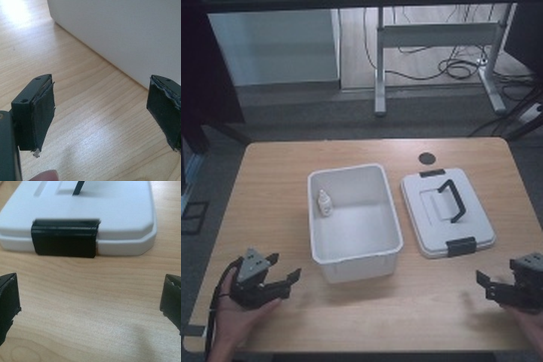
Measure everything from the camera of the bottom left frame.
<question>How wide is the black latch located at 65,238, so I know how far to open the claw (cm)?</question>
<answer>Roughly 3.8 centimetres</answer>
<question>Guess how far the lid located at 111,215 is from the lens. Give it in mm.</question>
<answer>Roughly 166 millimetres</answer>
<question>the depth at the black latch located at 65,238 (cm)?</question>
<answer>Roughly 16.5 centimetres</answer>
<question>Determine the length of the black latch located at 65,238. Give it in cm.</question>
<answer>Roughly 6.7 centimetres</answer>
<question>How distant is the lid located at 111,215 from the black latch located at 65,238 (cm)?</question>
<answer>Roughly 5.3 centimetres</answer>
